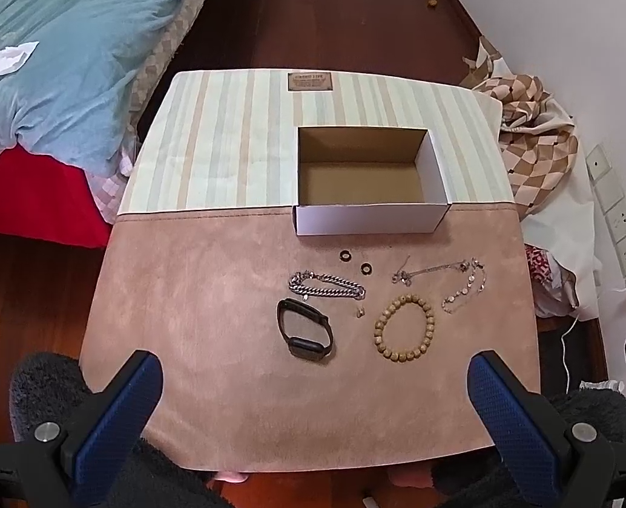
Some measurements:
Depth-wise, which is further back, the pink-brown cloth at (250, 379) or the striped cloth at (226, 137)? The striped cloth is farther.
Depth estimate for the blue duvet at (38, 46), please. The camera is 0.412 metres from the blue duvet at (38, 46).
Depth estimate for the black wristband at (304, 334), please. 0.409 metres.
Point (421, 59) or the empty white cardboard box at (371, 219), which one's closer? The nearer one is the empty white cardboard box at (371, 219).
